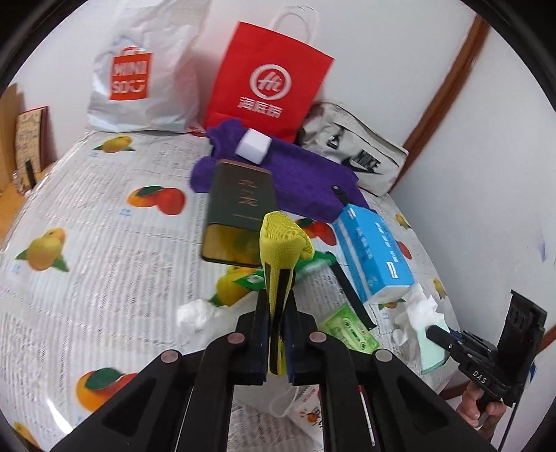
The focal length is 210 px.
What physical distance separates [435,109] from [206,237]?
0.897m

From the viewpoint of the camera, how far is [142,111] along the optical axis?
0.918 ft

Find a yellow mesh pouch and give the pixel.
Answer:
(281,243)

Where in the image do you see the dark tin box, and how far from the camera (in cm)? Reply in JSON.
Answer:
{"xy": [239, 211], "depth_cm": 20.9}

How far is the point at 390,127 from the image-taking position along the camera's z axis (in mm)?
620

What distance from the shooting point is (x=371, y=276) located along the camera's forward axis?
0.269 meters

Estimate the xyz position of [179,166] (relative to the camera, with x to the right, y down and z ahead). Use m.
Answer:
(-0.157, -0.123, 0.312)

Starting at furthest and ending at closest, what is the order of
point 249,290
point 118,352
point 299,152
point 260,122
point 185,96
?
1. point 299,152
2. point 260,122
3. point 185,96
4. point 249,290
5. point 118,352

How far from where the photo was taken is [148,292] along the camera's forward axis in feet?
0.582

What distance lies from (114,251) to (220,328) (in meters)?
0.143

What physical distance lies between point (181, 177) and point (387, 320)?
387 millimetres

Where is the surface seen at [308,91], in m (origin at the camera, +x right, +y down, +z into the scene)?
(0.076, -0.338, 0.393)

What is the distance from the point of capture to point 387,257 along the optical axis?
27.9 cm

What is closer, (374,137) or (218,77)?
(218,77)

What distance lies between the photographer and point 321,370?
6.4 centimetres

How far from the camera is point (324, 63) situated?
1.117 ft

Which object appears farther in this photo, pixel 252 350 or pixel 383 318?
pixel 383 318

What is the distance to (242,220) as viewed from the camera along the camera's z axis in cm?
20.2

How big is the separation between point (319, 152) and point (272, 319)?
49.5 cm
